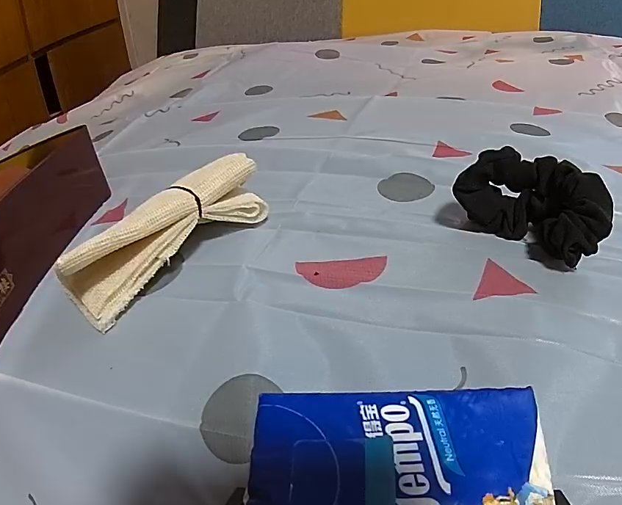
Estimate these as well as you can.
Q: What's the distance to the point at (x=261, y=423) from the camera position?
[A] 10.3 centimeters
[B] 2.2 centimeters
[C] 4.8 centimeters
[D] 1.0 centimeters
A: A
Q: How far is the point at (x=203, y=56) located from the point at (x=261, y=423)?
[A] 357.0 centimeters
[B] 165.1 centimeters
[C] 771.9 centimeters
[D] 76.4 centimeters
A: D
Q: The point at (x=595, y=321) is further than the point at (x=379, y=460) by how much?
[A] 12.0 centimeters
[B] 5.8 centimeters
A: B
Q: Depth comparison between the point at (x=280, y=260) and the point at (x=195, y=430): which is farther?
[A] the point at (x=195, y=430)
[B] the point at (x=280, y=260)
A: B
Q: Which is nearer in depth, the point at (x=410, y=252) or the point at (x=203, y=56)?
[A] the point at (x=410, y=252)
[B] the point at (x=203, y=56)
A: A
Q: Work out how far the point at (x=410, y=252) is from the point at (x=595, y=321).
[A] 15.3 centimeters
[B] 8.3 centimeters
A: B
